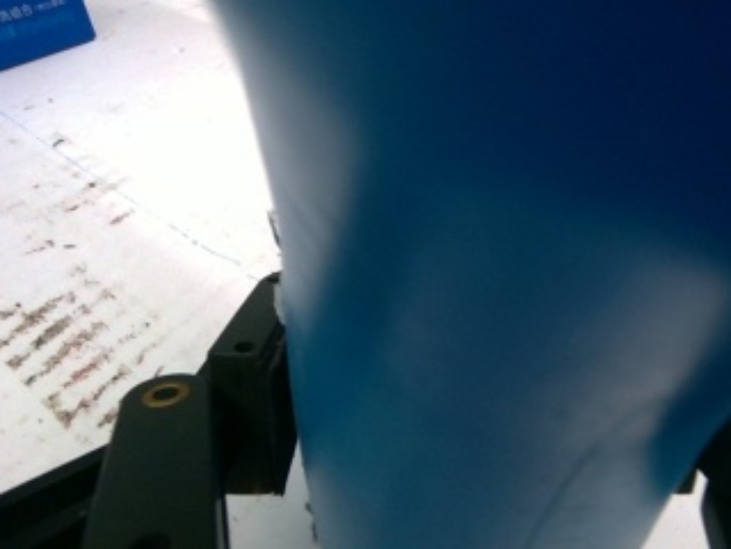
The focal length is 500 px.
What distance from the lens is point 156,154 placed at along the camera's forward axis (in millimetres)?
258

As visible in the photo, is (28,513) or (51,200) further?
(51,200)

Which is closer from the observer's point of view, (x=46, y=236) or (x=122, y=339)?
(x=122, y=339)

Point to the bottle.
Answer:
(547, 284)

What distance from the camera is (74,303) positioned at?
0.626 feet

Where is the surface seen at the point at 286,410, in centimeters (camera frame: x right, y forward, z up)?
(-1.3, 8.4, -2.3)

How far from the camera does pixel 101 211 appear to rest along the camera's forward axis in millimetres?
227

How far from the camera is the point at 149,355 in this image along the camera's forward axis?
0.17 metres

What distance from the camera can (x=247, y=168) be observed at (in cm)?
25.0

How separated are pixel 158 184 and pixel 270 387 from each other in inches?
7.59

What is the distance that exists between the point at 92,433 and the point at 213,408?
109 millimetres

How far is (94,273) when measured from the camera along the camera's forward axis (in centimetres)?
20.2

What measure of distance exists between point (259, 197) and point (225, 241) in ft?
0.10

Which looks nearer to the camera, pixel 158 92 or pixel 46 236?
pixel 46 236

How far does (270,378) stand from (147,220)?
6.72 inches

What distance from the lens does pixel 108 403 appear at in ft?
0.53

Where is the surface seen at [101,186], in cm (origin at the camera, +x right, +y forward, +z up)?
(-12.4, 24.0, 4.2)

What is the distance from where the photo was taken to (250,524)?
13.7 cm
